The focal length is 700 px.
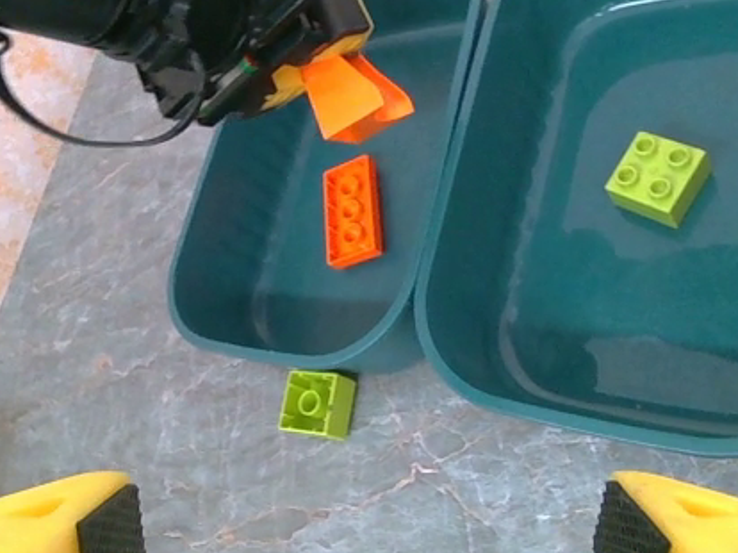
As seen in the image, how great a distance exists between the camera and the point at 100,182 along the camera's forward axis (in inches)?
23.45

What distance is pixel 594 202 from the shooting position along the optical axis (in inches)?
13.33

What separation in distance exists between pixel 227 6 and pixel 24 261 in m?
0.444

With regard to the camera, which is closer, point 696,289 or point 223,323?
point 696,289

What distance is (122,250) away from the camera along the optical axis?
1.783 feet

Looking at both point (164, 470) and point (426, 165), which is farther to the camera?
point (164, 470)

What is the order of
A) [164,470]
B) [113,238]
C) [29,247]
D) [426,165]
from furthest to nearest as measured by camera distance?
[29,247], [113,238], [164,470], [426,165]

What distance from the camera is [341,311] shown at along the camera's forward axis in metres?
0.400

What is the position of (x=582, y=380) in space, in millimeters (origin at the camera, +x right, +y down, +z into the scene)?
(95, 46, 312)

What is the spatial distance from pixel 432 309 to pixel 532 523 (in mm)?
103

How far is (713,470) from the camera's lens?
0.276m

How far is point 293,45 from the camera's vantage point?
289 mm

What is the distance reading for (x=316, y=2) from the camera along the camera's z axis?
291 mm

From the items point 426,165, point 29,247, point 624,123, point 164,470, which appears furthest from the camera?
point 29,247

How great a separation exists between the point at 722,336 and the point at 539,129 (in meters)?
0.139

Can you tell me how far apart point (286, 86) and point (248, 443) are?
8.09 inches

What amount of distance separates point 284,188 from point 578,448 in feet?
0.804

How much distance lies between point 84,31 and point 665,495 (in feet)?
0.761

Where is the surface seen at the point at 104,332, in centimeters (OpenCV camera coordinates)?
(-19.7, 4.1, 51.9)

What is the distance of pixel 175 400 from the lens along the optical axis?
45.3cm

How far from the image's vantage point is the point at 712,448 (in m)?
0.220

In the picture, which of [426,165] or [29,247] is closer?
[426,165]

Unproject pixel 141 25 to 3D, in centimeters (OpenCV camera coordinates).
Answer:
(-8.2, -9.1, 24.7)
